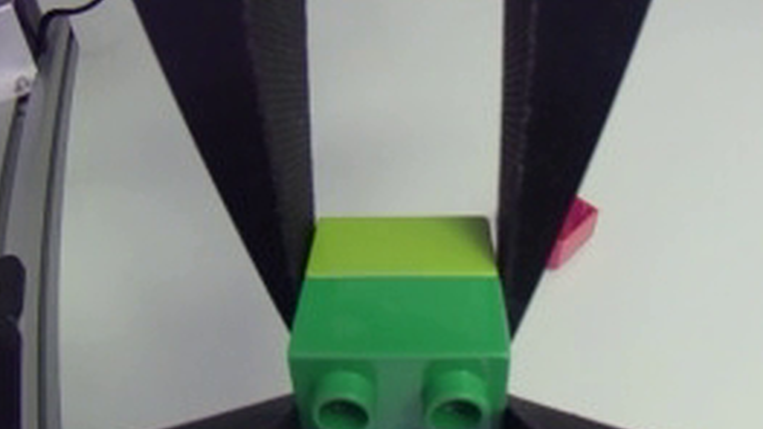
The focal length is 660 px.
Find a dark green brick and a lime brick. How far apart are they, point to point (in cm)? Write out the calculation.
Dark green brick: pixel (401, 384), depth ≈ 9.2 cm
Lime brick: pixel (404, 256), depth ≈ 11.0 cm
Gap in the image plane ≈ 1.8 cm
Depth gap = 11.0 − 9.2 = 1.8 cm
Total distance = √(gap in the image plane² + depth gap²) = √(1.8² + 1.8²) = 2.5 cm
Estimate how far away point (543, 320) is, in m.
0.296
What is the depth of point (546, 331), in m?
0.293
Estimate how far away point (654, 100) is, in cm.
40.7
